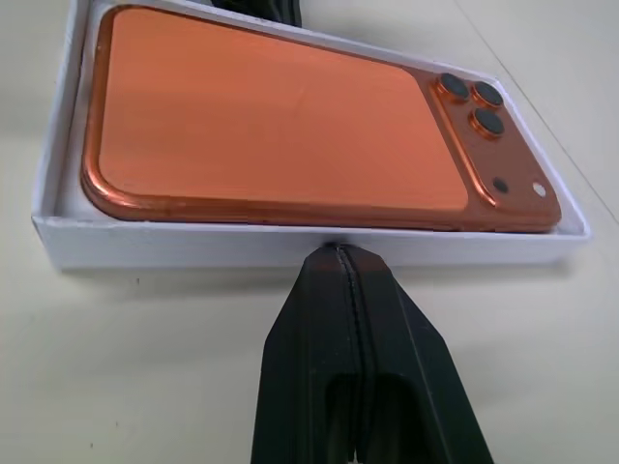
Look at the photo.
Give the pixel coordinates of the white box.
(192, 247)

